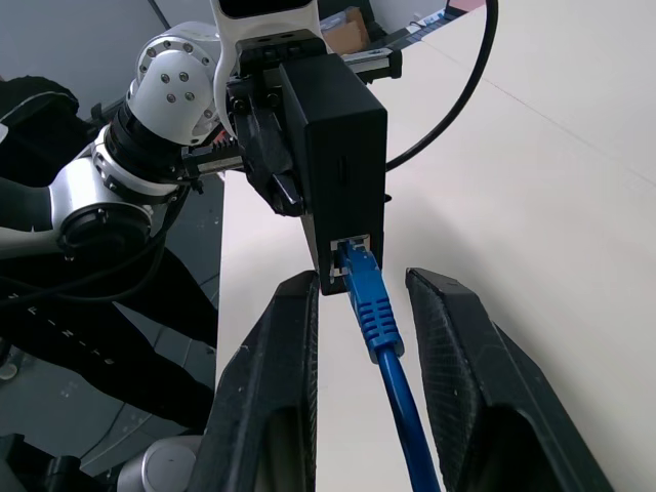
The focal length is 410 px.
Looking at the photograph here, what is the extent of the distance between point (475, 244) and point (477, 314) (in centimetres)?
27.4

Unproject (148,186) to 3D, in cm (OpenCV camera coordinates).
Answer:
(-11.5, -3.9, 26.7)

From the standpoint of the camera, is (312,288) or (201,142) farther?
(201,142)

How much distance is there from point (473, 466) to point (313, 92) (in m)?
0.092

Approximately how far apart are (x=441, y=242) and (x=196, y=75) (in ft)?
0.750

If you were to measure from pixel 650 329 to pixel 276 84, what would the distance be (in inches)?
9.82

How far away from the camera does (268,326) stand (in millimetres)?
71

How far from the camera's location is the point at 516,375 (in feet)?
0.199

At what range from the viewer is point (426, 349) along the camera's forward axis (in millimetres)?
84

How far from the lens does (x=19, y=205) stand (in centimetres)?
27.7

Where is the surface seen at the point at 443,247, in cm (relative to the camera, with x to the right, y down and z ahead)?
(10.1, 0.2, 33.9)

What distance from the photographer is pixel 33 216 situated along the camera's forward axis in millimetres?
279

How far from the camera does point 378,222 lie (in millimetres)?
119

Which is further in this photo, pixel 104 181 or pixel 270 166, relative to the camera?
pixel 104 181

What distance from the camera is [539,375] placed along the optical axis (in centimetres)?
6.2

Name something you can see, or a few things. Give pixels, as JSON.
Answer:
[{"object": "cable", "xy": [376, 317]}]

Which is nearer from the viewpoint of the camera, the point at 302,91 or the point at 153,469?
the point at 302,91

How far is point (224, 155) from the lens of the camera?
182 mm
